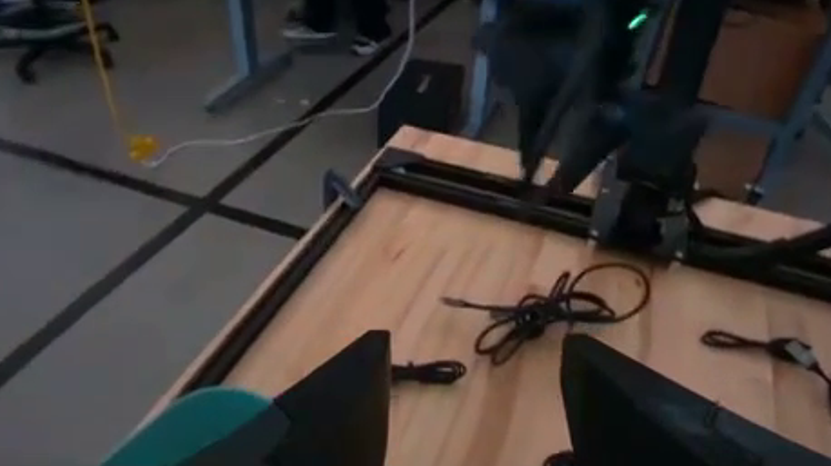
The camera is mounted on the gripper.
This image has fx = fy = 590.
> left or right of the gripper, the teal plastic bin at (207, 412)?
left
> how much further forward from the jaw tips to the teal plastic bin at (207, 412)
27.1 cm
